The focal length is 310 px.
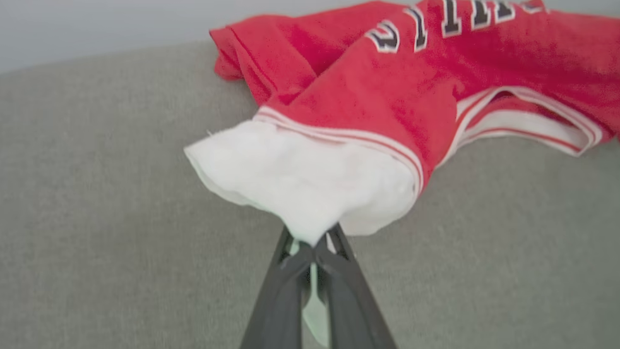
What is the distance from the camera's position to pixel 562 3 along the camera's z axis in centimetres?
40.9

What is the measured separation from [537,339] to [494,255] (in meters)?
0.060

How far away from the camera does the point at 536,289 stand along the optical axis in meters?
0.219

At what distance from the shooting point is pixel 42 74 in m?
0.298

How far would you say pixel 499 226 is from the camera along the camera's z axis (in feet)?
0.773

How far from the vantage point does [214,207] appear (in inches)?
9.34

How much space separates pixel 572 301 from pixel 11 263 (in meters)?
0.411

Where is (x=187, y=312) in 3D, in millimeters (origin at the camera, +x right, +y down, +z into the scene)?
(-82, 92, 209)

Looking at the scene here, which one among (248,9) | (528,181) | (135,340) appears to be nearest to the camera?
(135,340)

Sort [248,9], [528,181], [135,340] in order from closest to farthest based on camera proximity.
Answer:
[135,340] < [528,181] < [248,9]

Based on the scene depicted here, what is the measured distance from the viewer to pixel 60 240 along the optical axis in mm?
229

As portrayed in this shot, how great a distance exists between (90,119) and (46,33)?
0.645 feet

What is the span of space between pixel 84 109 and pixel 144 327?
20.1 cm

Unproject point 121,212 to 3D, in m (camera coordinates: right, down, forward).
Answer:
(-0.143, 0.029, 0.237)

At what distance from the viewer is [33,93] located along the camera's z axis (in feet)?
0.949

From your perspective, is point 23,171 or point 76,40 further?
point 76,40

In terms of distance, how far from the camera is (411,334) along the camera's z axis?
0.205 m

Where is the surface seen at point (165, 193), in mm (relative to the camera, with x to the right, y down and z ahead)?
(-112, 15, 242)

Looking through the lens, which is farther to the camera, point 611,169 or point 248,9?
point 248,9

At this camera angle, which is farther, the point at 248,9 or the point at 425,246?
the point at 248,9

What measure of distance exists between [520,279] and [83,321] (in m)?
0.305

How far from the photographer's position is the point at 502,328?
208 millimetres

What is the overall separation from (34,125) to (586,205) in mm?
482
